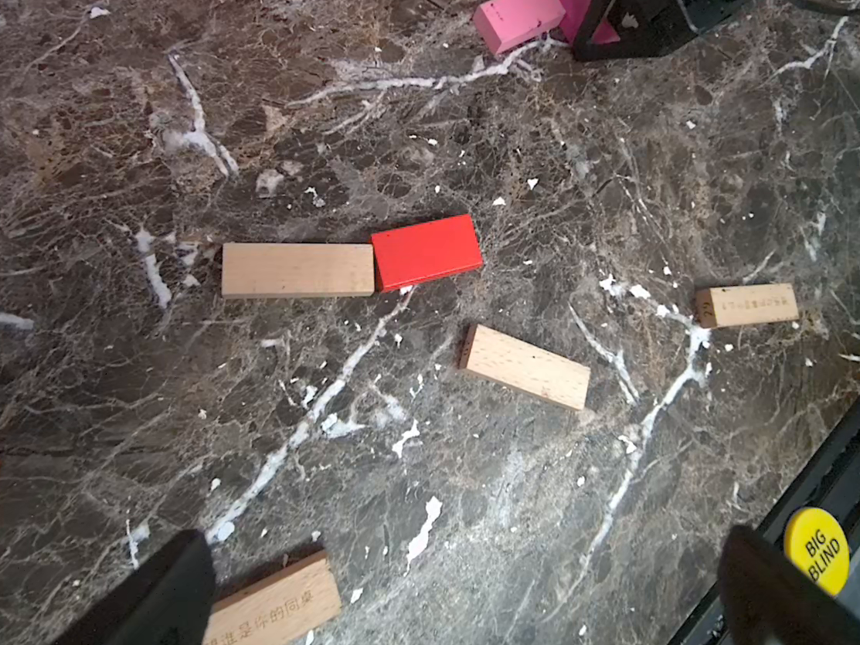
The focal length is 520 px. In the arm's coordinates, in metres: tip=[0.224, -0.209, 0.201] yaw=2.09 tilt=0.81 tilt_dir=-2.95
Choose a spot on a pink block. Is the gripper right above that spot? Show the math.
Pink block: pixel (528, 11)
Going straight down, the gripper lands at: (342, 473)
Gap right in the picture: about 0.105 m
Gap up in the picture: about 0.274 m
Picture right, in the arm's axes = (cos(yaw), sin(yaw)) = (cos(2.09), sin(2.09)) = (-0.496, 0.868)
Picture up, in the arm's axes = (-sin(yaw), cos(yaw)) = (-0.868, -0.496)
Move = gap right * picture right + gap up * picture up = 0.105 * (-0.496, 0.868) + 0.274 * (-0.868, -0.496) = (-0.290, -0.045) m
New position = tip + move = (0.224, -0.209) + (-0.290, -0.045) = (-0.066, -0.254) m
Distance to move = sqrt((-0.290)^2 + (-0.045)^2) = 0.293 m
Lined up (within 0.02 m)? 0.293 >= 0.02, so no
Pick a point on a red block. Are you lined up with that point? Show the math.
Red block: pixel (430, 249)
Going straight down, the gripper lands at: (342, 473)
Gap right in the picture: about 0.040 m
Gap up in the picture: about 0.111 m
Picture right, in the arm's axes = (cos(yaw), sin(yaw)) = (cos(2.09), sin(2.09)) = (-0.496, 0.868)
Picture up, in the arm's axes = (-sin(yaw), cos(yaw)) = (-0.868, -0.496)
Move = gap right * picture right + gap up * picture up = 0.040 * (-0.496, 0.868) + 0.111 * (-0.868, -0.496) = (-0.116, -0.020) m
New position = tip + move = (0.224, -0.209) + (-0.116, -0.020) = (0.108, -0.229) m
Distance to move = sqrt((-0.116)^2 + (-0.020)^2) = 0.118 m
Lined up (within 0.02 m)? 0.118 >= 0.02, so no
